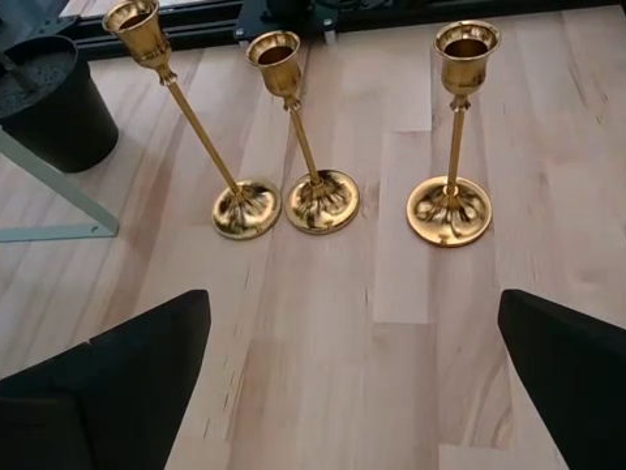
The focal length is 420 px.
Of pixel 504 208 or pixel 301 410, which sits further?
pixel 504 208

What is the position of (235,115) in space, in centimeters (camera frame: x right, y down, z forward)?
(-8.5, -13.1, 46.6)

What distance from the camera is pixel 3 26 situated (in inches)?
102.75

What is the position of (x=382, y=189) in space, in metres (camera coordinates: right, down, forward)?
(0.062, -0.040, 0.374)

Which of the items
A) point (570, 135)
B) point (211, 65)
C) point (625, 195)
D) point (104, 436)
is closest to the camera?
point (104, 436)

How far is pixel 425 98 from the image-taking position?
1.383ft

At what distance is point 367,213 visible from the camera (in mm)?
365

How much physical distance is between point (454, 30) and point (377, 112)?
0.202 metres

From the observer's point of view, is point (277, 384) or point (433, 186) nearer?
point (277, 384)

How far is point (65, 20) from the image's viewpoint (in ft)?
2.018

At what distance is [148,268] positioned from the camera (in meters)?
0.383

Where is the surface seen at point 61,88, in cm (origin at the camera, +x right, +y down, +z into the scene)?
(-23.3, -13.6, 39.4)

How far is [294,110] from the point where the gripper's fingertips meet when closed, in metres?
0.205

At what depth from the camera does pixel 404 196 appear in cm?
36.5

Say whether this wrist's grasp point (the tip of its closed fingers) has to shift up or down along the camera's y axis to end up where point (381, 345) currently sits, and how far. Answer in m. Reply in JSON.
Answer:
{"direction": "down", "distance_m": 0.060}

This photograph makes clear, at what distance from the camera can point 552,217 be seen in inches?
12.91

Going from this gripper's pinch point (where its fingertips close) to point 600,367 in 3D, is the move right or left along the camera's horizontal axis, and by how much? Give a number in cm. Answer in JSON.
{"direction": "right", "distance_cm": 3.9}

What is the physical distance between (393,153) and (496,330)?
0.601ft

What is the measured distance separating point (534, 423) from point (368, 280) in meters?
0.146

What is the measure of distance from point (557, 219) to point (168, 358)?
1.080 feet

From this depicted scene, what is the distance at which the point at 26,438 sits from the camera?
49 mm

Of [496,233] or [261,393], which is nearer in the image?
[261,393]

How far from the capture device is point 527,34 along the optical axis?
0.441 m

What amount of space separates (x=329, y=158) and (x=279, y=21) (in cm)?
21.2

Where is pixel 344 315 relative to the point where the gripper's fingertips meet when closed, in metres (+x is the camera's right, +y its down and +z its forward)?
(0.012, 0.041, 0.212)

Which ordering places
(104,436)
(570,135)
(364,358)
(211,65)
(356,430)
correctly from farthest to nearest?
(211,65)
(570,135)
(364,358)
(356,430)
(104,436)

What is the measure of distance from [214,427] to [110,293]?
16.1 cm
